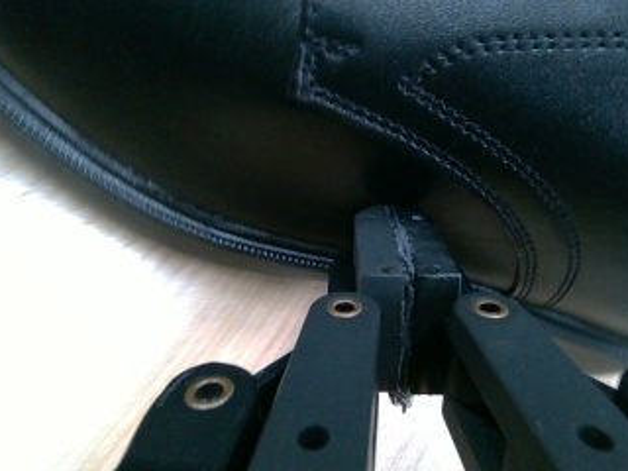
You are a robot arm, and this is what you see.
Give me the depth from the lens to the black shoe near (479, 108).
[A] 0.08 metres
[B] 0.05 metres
A

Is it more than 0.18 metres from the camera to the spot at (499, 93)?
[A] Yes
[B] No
B

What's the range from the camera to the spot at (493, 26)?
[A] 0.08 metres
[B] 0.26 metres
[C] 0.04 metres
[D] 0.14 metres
A

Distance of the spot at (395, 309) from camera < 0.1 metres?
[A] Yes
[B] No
A

